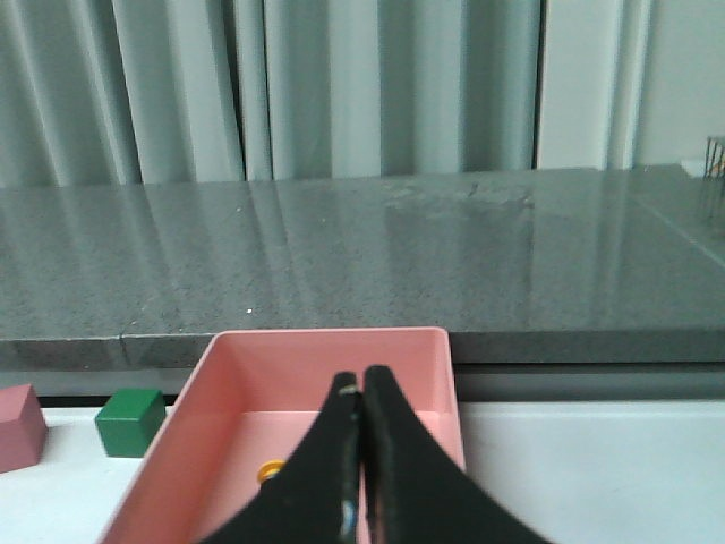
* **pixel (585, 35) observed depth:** 102.6 centimetres.
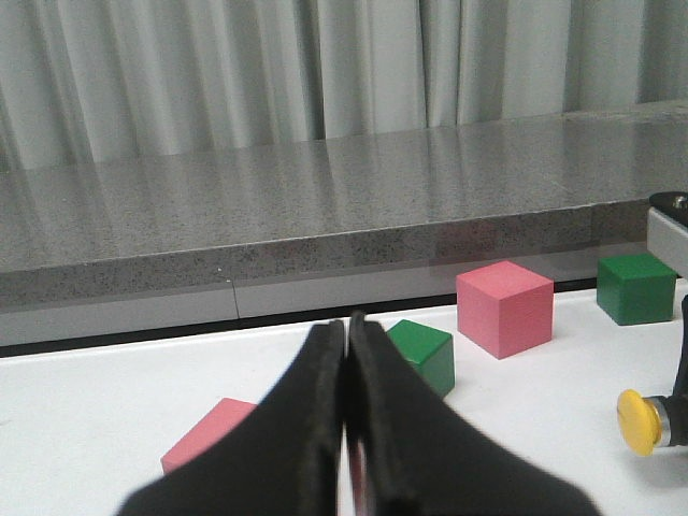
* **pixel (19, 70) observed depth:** 106.4 centimetres.
